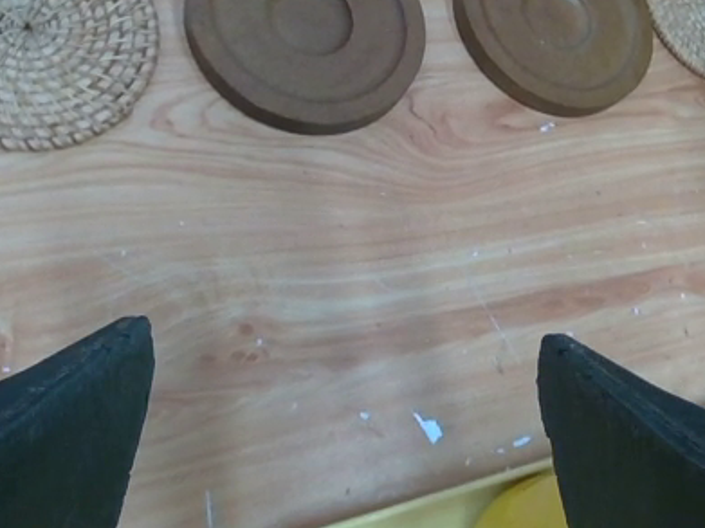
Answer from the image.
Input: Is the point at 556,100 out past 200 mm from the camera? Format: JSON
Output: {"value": true}
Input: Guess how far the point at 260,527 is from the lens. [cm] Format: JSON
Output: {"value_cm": 26.0}
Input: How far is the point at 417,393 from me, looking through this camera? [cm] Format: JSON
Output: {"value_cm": 29.1}
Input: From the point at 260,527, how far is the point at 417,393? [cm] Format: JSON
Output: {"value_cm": 8.1}
